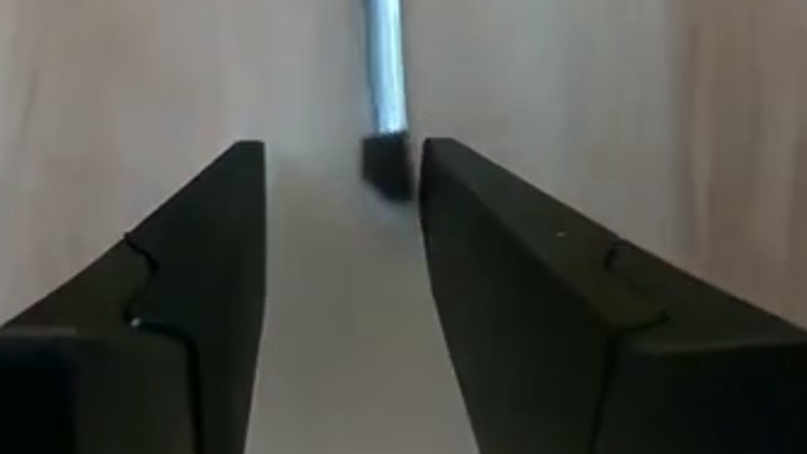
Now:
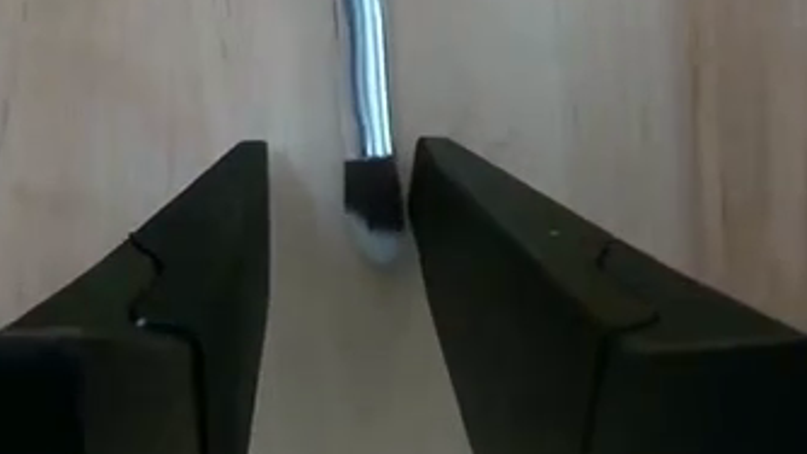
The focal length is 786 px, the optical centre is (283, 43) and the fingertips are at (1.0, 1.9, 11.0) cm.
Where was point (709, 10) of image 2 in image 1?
[707, 3]
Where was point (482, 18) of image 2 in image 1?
[491, 3]
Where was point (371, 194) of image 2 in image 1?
[385, 168]
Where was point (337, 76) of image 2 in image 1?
[352, 55]
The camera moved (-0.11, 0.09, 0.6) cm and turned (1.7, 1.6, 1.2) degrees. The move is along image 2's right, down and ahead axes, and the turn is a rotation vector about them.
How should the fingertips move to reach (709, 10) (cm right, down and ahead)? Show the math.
Same point in image 1: (707, 3)
Lens distortion: small
Corrected for the turn = (707, 3) rotated by (-1.7, -1.6, -1.2) degrees = (678, 18)
Shift in x = 678 - 709 = -31 px
Pixels from centre = 678 - 283 = 395 px
Depth = (focal length * move right - pixels from centre * move ahead) / shift = (786 * (-0.11) - 395 * 0.6) / (-31) = (-86.46 - 237) / (-31) = -323.46 / (-31) = 10.4 cm
Right of the camera = (x - centre x) * depth / focal length = (709 - 283) * 10.4 / 786 = 5.6 cm
Down from the camera = (y - centre y) * depth / focal length = (10 - 43) * 10.4 / 786 = -0.4 cm
From the fingertips = (right, down, depth) - fingertips = (5.6, -0.4, 10.4) - (1.0, 1.9, 11.0) = (4.6, -2.3, -0.6) cm
If I closed now, would that point be between the fingertips? no
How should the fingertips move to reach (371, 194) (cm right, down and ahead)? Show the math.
Same point in image 1: (385, 168)
Lens distortion: small
Corrected for the turn = (385, 168) rotated by (-1.7, -1.6, -1.2) degrees = (366, 190)
Shift in x = 366 - 371 = -5 px, too small to triangulate
Depth by eye: about 10.7 cm
Right of the camera = (x - centre x) * depth / focal length = (371 - 283) * 10.7 / 786 = 1.2 cm
Down from the camera = (y - centre y) * depth / focal length = (194 - 43) * 10.7 / 786 = 2.1 cm
From the fingertips = (right, down, depth) - fingertips = (1.2, 2.1, 10.7) - (1.0, 1.9, 11.0) = (0.2, 0.2, -0.3) cm
If I closed now, would that point be between the fingertips? yes
